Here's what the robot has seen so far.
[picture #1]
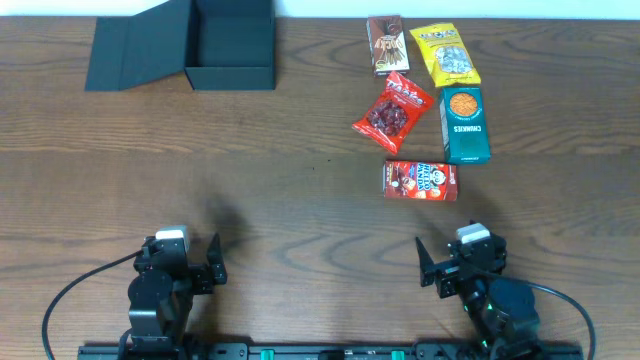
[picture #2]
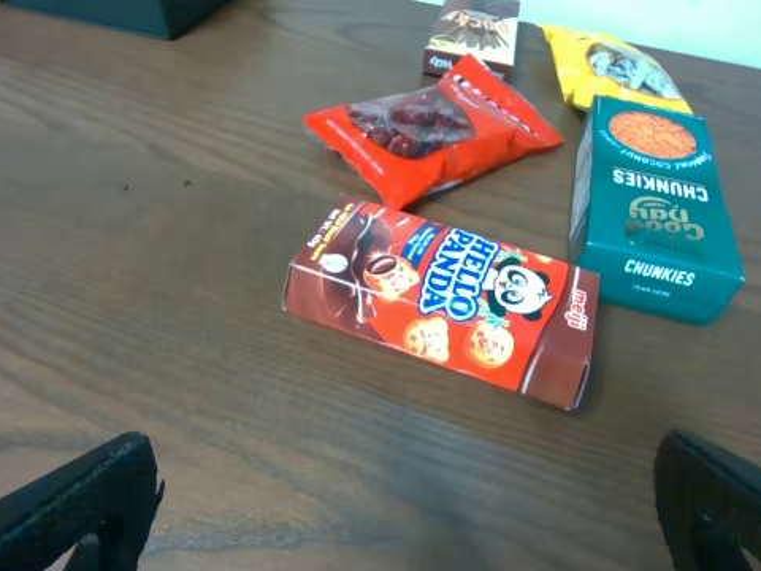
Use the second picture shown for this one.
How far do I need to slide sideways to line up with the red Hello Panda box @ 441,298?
1.8 cm right
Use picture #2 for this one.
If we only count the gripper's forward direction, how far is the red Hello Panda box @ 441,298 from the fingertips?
13.4 cm
